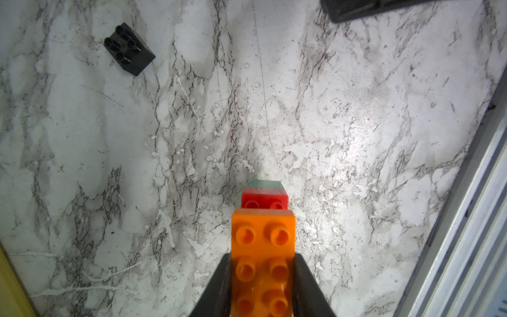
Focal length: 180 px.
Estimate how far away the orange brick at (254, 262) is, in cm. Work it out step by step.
Actual size: about 2.8 cm
Opposite edges: (232, 262), (293, 263)
Size in pixels = sqrt((293 - 232)^2 + (263 - 262)^2) = 61 px
Depth = focal length * actual size / size in pixels = 180 * 2.8 / 61 = 8.3 cm
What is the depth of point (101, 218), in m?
0.205
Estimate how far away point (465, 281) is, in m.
0.219
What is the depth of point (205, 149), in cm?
19.9
